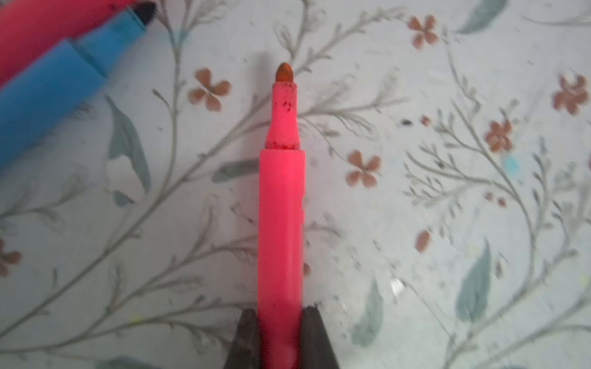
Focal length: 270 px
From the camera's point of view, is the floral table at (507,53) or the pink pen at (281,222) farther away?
The floral table.

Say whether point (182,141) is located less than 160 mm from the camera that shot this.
Yes.

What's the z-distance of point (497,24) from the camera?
108 mm.

